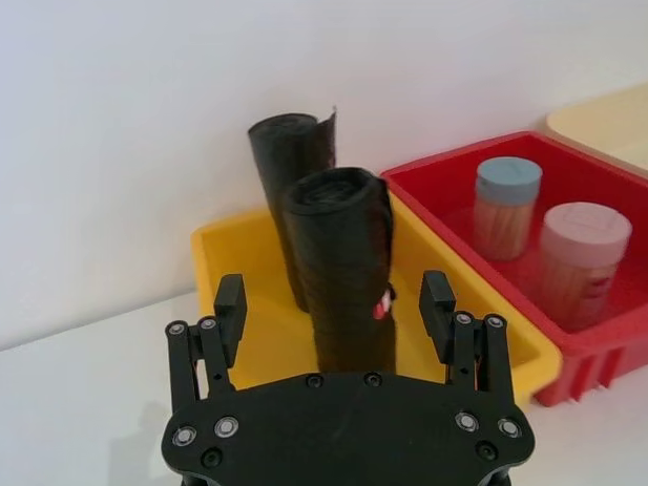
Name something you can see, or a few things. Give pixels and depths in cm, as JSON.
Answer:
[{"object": "garbage bag", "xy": [343, 266], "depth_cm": 19.4}]

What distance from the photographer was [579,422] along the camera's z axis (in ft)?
0.755

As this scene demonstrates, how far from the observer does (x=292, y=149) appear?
0.255 m

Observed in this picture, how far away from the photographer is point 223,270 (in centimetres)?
36.3

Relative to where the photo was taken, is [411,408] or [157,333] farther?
[157,333]

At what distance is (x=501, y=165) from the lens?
1.099 feet

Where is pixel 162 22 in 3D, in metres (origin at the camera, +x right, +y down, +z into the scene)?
(-0.116, -0.159, 0.293)

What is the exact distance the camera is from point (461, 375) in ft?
0.439

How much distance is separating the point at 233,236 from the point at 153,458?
0.175m

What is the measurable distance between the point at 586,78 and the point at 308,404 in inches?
19.58

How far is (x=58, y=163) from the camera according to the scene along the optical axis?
0.310 m

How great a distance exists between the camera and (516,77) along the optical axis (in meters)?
0.414

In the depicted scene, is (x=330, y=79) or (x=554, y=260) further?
(x=330, y=79)

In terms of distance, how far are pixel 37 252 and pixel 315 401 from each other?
0.327 m

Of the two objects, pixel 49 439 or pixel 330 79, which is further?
pixel 330 79

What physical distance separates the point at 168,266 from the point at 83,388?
12.1cm

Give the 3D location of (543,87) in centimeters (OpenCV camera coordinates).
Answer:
(23.2, -16.5, 43.2)

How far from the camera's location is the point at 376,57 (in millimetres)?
356
